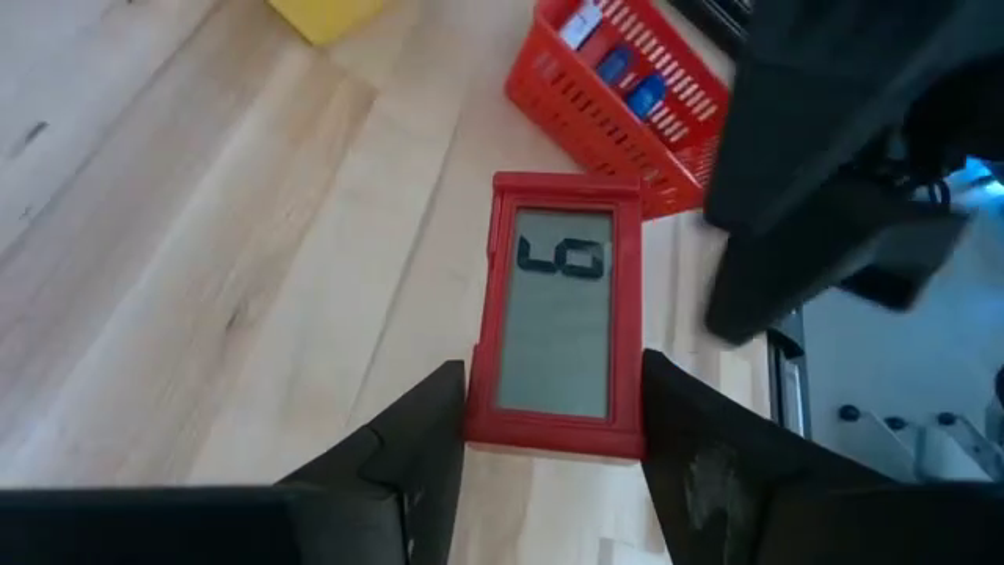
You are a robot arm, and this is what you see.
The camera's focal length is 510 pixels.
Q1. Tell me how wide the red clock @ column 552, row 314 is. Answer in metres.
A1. 0.033 m

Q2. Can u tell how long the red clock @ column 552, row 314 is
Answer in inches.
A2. 2.4 in

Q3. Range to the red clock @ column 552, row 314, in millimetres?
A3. 109 mm

